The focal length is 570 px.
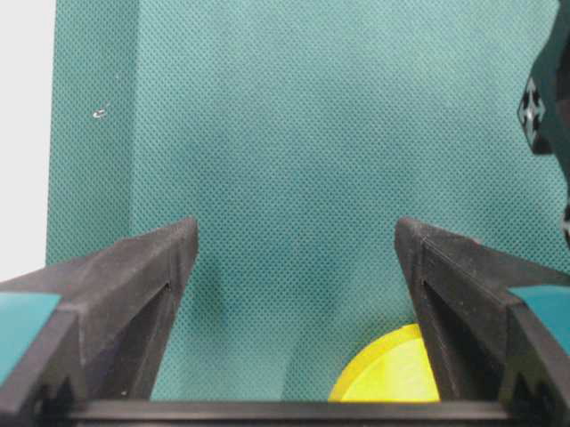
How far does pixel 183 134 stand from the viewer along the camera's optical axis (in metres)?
0.180

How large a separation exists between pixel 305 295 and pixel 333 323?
0.49 inches

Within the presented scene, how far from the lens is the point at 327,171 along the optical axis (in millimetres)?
180

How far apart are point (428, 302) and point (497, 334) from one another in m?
0.045

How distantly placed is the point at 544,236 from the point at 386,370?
68 mm

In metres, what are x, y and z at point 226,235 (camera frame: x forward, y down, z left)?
(0.179, 0.008, 0.016)

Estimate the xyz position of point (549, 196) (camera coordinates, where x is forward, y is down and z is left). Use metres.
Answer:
(0.180, -0.005, -0.087)

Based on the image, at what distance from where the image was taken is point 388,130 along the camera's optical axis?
0.593ft

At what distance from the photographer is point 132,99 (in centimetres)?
18.0

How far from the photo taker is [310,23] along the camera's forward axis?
0.596 ft

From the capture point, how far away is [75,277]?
0.317ft

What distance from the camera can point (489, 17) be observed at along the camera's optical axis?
18.2 cm

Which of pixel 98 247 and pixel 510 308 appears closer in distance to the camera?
pixel 510 308

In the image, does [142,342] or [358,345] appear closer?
[142,342]

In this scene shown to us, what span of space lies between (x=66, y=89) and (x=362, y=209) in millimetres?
102

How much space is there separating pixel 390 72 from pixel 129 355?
0.385 feet

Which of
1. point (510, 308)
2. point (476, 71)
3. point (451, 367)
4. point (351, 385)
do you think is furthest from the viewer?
point (476, 71)

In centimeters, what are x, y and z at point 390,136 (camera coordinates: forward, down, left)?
(18.1, -2.4, -3.7)

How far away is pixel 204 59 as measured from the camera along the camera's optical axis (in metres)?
0.181

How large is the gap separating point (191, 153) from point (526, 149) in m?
0.107

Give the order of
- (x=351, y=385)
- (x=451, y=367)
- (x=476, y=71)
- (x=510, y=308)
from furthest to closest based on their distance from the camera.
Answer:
(x=476, y=71)
(x=351, y=385)
(x=451, y=367)
(x=510, y=308)

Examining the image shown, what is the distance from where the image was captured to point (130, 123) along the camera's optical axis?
0.180 meters

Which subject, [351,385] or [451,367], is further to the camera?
[351,385]
